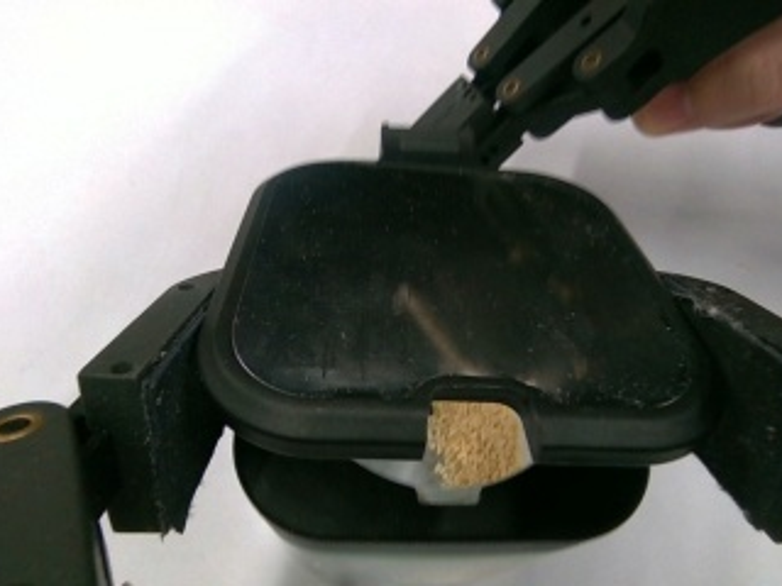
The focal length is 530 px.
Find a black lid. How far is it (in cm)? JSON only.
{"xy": [426, 284], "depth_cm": 8.6}
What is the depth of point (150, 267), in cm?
20.3
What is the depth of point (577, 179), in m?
0.25
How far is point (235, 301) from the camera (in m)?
0.08
